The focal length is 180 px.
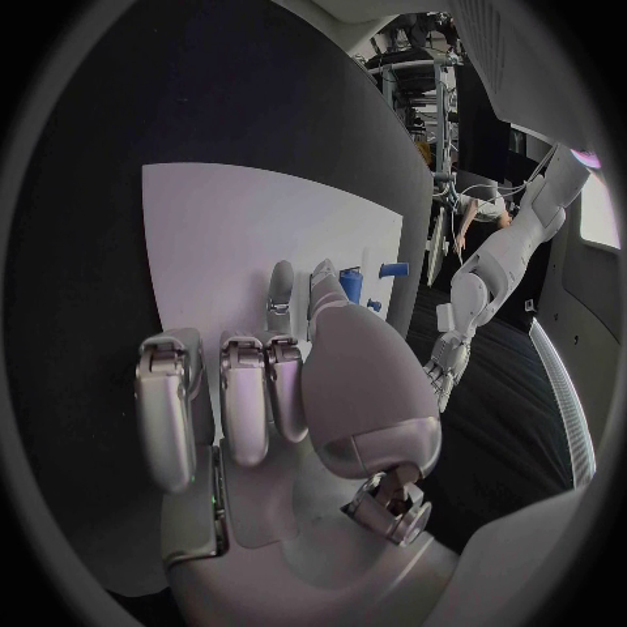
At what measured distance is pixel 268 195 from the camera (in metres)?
0.11

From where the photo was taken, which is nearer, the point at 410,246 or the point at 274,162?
the point at 274,162

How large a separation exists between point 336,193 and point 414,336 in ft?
5.41

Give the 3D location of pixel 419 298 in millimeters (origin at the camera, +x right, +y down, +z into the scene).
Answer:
(1424, -151, 1990)

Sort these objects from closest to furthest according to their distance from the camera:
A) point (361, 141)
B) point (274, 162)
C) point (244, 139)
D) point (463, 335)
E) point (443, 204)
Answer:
point (244, 139) < point (274, 162) < point (361, 141) < point (463, 335) < point (443, 204)

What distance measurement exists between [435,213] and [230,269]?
78.75 inches

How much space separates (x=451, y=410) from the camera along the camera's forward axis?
2.624 feet

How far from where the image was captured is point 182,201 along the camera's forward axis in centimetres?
7.5

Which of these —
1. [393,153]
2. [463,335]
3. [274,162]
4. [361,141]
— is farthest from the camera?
[463,335]

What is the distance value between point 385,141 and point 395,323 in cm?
38.9

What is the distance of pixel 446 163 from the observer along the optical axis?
0.73 meters

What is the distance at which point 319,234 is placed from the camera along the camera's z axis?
15.8 cm

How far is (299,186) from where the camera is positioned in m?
0.13

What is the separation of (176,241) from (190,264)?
0.045 ft

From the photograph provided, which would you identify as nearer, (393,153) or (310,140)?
(310,140)

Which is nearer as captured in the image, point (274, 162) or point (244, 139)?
point (244, 139)

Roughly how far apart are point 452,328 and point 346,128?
1.140 ft

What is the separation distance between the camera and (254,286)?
0.12 metres

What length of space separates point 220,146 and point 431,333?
1899mm

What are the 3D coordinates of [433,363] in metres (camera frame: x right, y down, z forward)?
(0.309, 0.101, 0.368)

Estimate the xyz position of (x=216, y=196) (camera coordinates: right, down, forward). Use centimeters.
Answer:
(-5.6, -5.6, 8.8)

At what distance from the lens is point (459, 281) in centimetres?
28.5

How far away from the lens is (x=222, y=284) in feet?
0.35
